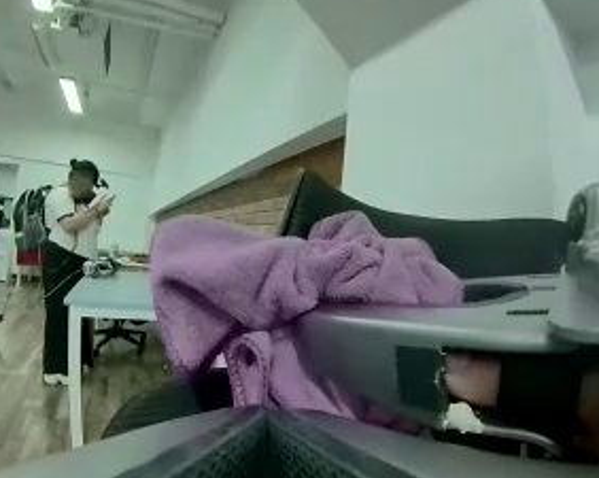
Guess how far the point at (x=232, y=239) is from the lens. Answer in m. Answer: 0.129 m
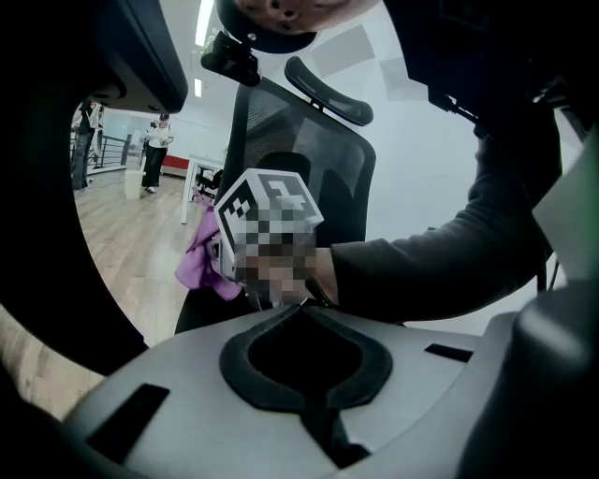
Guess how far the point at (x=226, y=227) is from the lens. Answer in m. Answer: 0.128 m
